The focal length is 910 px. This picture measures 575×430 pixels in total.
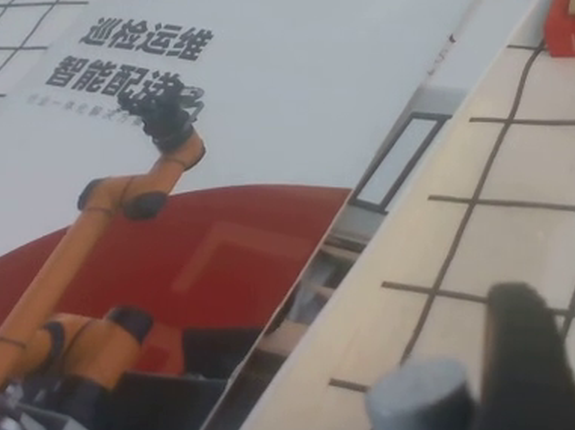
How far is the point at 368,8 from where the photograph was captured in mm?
365

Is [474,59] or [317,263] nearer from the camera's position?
[317,263]

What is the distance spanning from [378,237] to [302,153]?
2.18 inches

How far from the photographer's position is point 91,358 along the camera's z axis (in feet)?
0.998

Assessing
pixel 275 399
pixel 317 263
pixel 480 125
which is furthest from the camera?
pixel 480 125

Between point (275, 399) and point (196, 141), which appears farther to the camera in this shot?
point (196, 141)

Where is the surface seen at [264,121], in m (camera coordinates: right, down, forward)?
(-0.009, -0.036, 0.347)

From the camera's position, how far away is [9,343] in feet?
1.065

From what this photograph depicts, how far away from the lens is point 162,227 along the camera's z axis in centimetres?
33.2

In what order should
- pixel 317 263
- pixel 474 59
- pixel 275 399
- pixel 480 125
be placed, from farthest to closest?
pixel 480 125 → pixel 474 59 → pixel 317 263 → pixel 275 399

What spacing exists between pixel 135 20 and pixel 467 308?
22.7 cm

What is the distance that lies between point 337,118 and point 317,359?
241 millimetres

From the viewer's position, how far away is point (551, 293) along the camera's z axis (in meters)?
0.289

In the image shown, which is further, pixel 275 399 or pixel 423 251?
pixel 423 251

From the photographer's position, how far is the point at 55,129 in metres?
0.406

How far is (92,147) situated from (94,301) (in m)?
0.086

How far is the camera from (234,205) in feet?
1.060

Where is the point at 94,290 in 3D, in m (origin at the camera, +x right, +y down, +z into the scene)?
(-0.067, 0.026, 0.325)

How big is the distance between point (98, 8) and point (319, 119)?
0.180 meters

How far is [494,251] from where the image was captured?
30.9 centimetres

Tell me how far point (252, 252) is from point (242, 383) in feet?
0.162

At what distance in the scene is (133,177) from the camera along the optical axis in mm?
358

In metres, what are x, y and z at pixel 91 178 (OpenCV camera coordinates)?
(-0.078, -0.015, 0.369)
